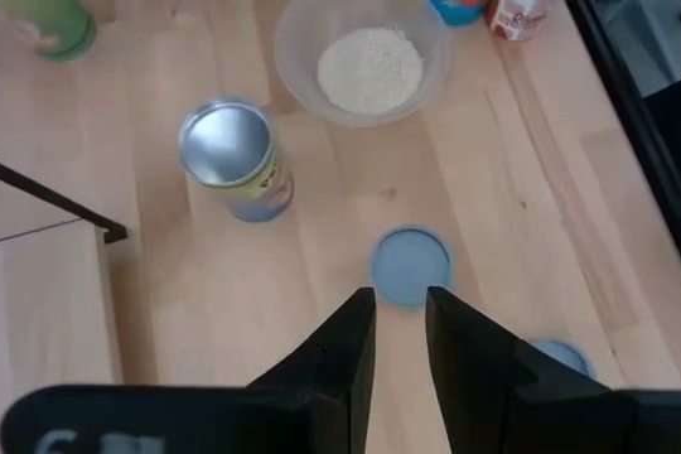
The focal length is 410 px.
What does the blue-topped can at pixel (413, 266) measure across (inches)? 2.4
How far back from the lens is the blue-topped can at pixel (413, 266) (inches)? 12.2
